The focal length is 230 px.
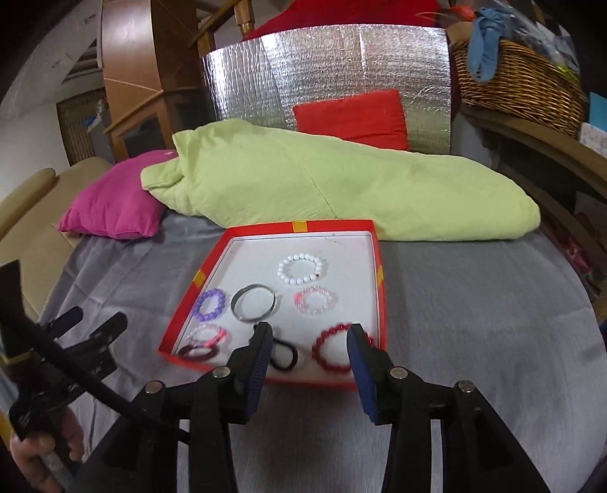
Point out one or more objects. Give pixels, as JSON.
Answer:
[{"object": "pink-and-clear bracelet", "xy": [208, 334]}, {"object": "wicker basket", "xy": [520, 80]}, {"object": "dark maroon ring", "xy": [198, 352]}]

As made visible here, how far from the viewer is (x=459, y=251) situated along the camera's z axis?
0.32m

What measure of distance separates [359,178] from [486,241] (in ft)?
0.85

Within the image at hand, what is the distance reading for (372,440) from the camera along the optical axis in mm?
158

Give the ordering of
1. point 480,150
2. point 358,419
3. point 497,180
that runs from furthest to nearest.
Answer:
point 480,150, point 497,180, point 358,419

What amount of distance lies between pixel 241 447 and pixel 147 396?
0.534ft

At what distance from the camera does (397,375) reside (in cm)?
7.5

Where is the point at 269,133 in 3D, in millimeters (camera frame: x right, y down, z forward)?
(-92, -328, 497)

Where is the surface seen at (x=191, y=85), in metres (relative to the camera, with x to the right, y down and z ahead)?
(-0.494, -0.775, 0.667)

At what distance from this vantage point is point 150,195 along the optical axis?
46.5cm

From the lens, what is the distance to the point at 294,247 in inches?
14.87

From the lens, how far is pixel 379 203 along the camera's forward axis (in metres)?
0.35

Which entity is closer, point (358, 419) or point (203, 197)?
point (358, 419)

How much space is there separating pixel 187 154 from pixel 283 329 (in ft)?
1.35

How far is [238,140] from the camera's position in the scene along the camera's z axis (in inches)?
16.63

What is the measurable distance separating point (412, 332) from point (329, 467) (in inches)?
6.53

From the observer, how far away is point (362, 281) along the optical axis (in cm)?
30.0

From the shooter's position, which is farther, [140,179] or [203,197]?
[140,179]
